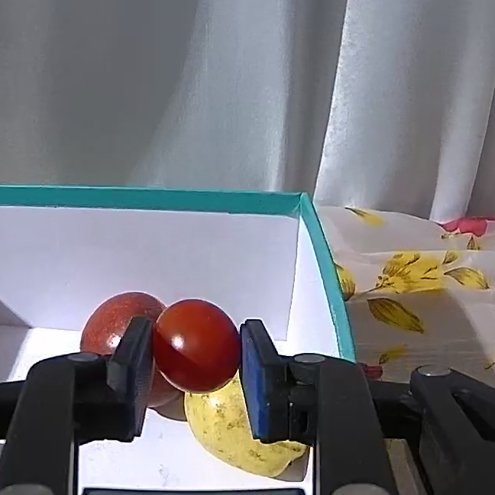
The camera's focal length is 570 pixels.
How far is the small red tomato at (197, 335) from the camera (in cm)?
13.5
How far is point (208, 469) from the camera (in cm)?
27.4
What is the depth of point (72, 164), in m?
0.473
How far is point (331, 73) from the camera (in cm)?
45.2
